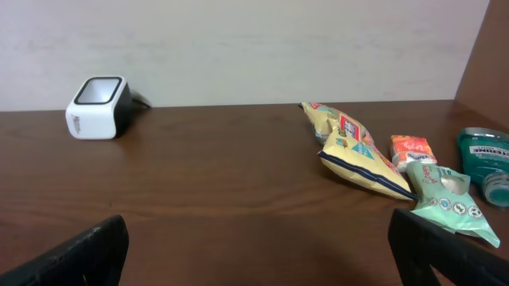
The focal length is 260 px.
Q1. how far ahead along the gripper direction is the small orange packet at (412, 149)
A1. Roughly 28.1 centimeters

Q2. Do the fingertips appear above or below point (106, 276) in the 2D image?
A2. Above

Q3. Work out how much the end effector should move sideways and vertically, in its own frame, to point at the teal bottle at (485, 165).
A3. Right: 31.8 centimeters; down: 10.4 centimeters

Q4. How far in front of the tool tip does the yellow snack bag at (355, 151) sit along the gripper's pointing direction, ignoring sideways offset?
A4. Roughly 21.8 centimeters

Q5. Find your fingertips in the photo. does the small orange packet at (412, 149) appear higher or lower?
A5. Higher

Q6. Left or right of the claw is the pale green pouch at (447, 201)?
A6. Right

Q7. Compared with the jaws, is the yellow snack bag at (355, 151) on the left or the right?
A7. Right

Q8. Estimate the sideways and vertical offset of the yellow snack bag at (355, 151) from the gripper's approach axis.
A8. Right: 12.7 centimeters; down: 7.3 centimeters

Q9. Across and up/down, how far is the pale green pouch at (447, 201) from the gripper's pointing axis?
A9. Right: 22.2 centimeters; down: 11.2 centimeters

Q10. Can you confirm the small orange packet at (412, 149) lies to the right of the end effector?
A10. Yes

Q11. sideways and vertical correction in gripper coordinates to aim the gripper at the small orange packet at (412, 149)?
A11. Right: 24.3 centimeters; down: 10.2 centimeters

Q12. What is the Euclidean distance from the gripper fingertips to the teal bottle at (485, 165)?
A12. Roughly 41.0 centimeters

